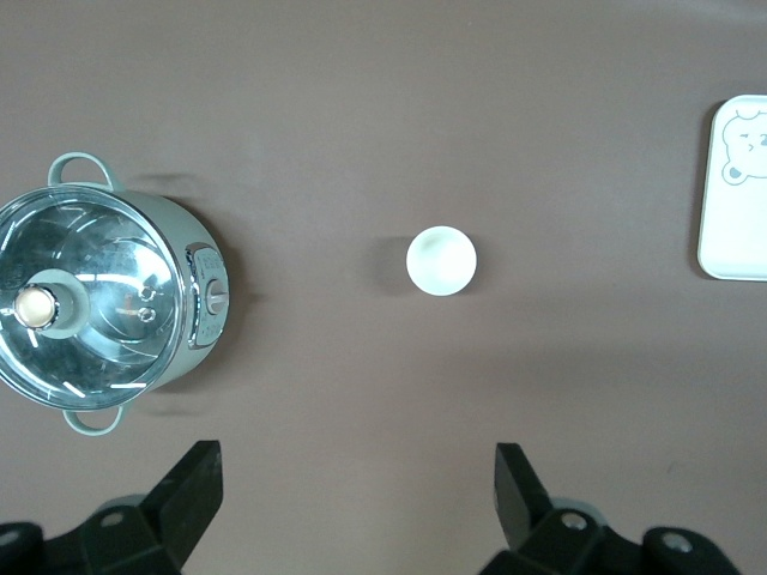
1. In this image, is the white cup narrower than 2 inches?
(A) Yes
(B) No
(B)
